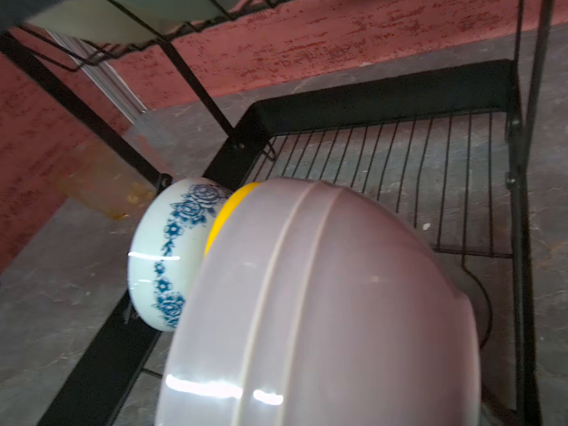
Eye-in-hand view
[request] Does pixel [22, 417] lie beyond 21 inches of the camera? Return a boolean.
[reply] false
[request] how far away is pixel [119, 319] from pixel [362, 159]
[inches]
[reply] 10.5 inches
[request] Find the distance between pixel [23, 3] and pixel [22, 417]. [inches]
[reply] 16.0 inches
[request] Estimate how far from the lens pixel [374, 44] is. [inches]
[reply] 18.3 inches
[request] What's the range from the camera to pixel [184, 221] (inches)?
[reply] 8.8 inches
[request] By what amount is pixel [362, 159] deeper than pixel [128, 371] (inches)?
[reply] 2.6 inches
